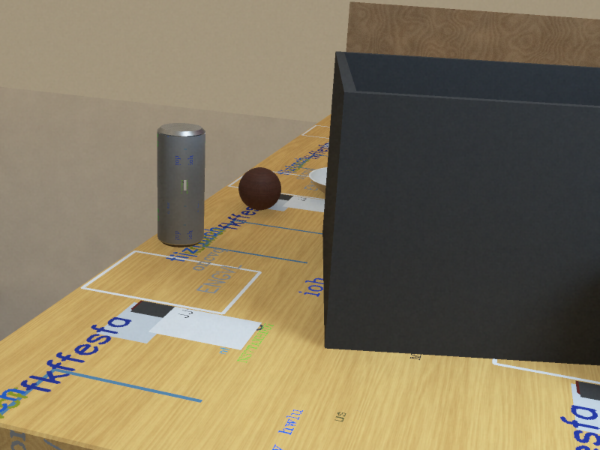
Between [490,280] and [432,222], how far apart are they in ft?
0.235

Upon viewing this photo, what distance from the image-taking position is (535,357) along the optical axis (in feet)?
2.072

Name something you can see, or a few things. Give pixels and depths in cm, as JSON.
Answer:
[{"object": "can", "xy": [181, 184], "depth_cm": 80.9}, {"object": "ball", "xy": [259, 188], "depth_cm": 94.8}]

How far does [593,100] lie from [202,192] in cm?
46.0

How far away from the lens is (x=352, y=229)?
597mm

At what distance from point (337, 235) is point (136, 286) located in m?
0.239

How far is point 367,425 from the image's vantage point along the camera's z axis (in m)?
0.529

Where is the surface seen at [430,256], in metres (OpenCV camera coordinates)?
(0.107, 0.026, 0.603)

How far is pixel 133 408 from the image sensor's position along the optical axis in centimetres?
53.3

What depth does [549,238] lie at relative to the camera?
59.6 centimetres

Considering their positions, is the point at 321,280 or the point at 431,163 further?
the point at 321,280

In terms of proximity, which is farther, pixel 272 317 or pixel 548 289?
pixel 272 317

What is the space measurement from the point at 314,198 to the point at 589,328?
49.7 centimetres

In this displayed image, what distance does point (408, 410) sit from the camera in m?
0.550

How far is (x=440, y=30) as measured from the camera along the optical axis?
1714mm

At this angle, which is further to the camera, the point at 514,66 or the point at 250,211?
the point at 250,211

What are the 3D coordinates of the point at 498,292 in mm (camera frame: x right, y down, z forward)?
(165, 56, 612)

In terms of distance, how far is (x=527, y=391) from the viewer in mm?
585
